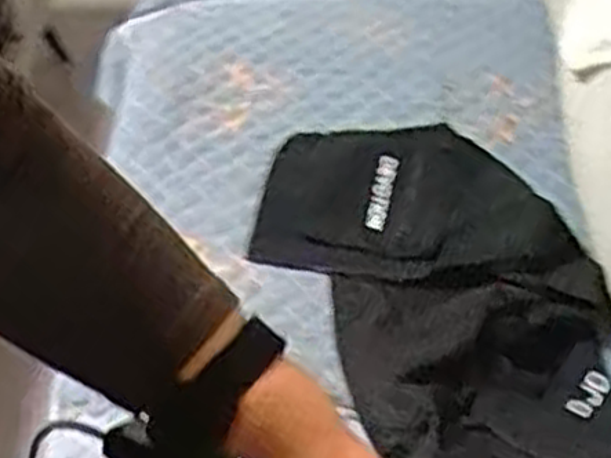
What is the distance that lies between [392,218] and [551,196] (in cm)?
18.4

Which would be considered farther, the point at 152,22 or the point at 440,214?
the point at 152,22

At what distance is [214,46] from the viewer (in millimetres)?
1406

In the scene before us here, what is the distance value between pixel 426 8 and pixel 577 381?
0.631 meters

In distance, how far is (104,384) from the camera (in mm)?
467

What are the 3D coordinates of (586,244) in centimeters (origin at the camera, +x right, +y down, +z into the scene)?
(30.8, 1.7, 111.0)

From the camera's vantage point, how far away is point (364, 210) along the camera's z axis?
3.940 feet

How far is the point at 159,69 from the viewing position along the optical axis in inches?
57.90

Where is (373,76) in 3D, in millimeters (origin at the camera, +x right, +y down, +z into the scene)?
(89, -199, 1346)

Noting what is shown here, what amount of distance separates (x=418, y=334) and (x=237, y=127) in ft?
1.253

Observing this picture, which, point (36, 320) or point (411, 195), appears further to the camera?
point (411, 195)

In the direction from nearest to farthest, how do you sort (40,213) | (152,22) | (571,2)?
(40,213) → (571,2) → (152,22)

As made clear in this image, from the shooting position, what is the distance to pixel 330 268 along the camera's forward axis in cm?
116.7

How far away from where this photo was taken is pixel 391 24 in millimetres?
1456

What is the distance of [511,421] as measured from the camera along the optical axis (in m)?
1.022

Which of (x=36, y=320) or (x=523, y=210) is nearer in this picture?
(x=36, y=320)

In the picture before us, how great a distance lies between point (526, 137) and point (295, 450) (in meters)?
0.898

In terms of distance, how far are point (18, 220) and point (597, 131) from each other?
0.805 meters

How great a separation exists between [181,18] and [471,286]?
0.630 meters

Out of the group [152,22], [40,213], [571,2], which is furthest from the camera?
[152,22]

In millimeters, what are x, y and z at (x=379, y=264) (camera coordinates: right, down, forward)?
(85, 40, 1165)

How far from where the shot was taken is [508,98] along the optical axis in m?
1.335

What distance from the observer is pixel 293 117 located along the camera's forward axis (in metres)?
1.312
